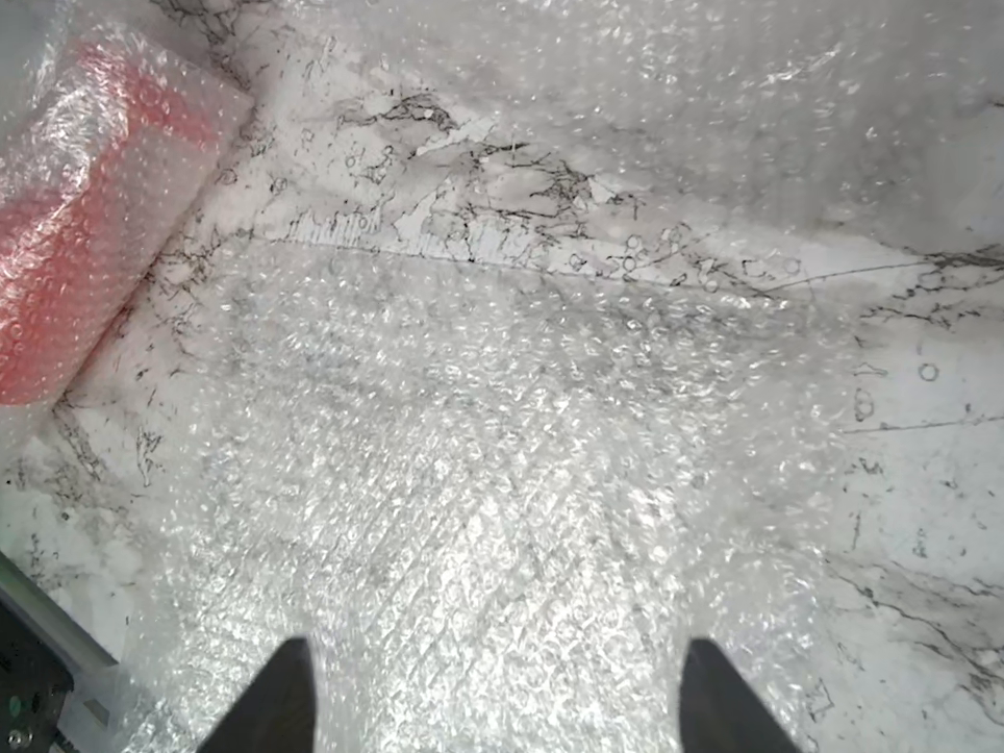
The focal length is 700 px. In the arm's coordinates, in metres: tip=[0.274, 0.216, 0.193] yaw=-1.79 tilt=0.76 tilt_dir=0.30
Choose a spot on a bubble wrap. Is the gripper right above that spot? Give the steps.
Bubble wrap: at (500, 478)
Where the gripper would land: (712, 525)
Error right in the image ≈ -0.088 m
Error up in the image ≈ 0.012 m
Image right, in the arm's axes = (cos(yaw), sin(yaw)) = (cos(-1.79), sin(-1.79)) = (-0.217, -0.976)
Image up, in the arm's axes = (-sin(yaw), cos(yaw)) = (0.976, -0.217)
Move = error right × image right + error up × image up = -0.088 × (-0.217, -0.976) + 0.012 × (0.976, -0.217) = (0.031, 0.083) m
New position = tip + move = (0.274, 0.216) + (0.031, 0.083) = (0.305, 0.299) m
Distance to move = √(0.031² + 0.083²) = 0.089 m
Lined up (within 0.02 m)? 0.089 ≥ 0.02, so no
